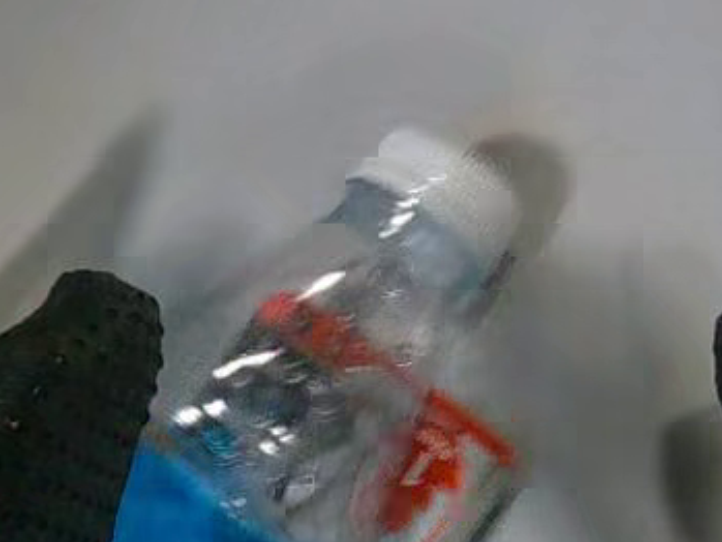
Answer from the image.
i need the depth for the spot at pixel (567, 410)
Use cm. -> 12.5
How distant is the spot at pixel (443, 389) from the spot at pixel (230, 276)? Use cm. -> 7.1
What's the distance to the spot at pixel (439, 493) from the camera position? Use cm. -> 13.2
What's the distance to the spot at pixel (230, 276) from the camera position? Use cm. -> 19.2
How far away from the viewer does the spot at pixel (443, 389) sit? Use cm. -> 13.9
